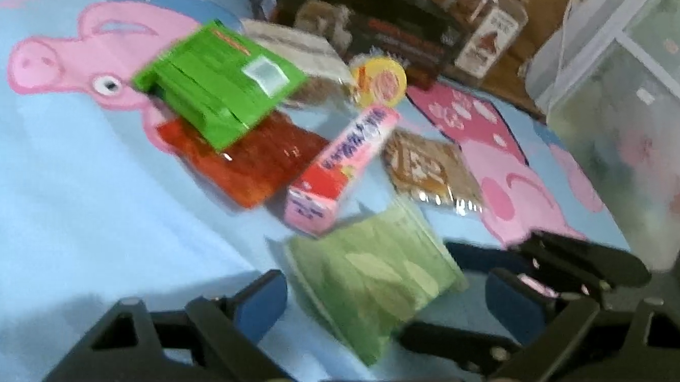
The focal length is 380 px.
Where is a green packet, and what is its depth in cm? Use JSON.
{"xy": [219, 79], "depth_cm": 17.4}
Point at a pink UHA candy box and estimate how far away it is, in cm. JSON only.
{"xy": [318, 192], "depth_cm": 17.1}
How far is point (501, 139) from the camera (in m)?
0.434
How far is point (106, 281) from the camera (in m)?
0.105
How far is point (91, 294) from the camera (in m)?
0.098
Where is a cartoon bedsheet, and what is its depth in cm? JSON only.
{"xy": [89, 217], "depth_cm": 11.3}
